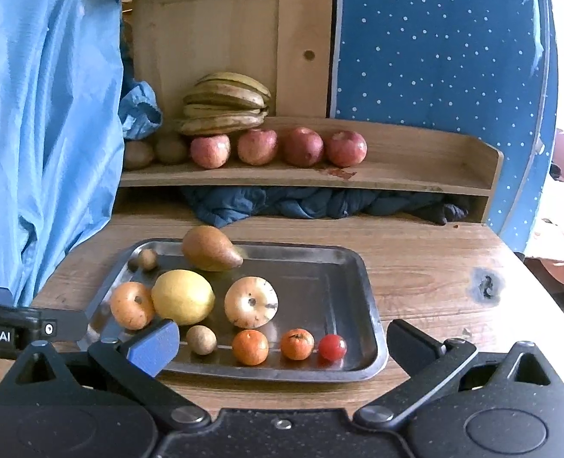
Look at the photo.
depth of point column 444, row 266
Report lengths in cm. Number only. 40.5
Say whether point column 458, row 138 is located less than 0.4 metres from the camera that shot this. no
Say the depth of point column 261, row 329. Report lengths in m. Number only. 0.307
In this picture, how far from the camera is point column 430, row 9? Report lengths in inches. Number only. 16.3
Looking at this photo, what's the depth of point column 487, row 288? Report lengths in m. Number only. 0.363
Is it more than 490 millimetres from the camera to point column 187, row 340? no
